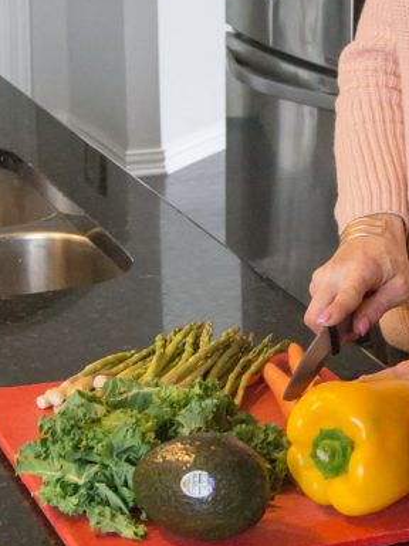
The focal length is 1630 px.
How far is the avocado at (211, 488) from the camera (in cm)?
116.6
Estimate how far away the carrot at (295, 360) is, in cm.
152.2
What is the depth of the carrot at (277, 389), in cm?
146.3
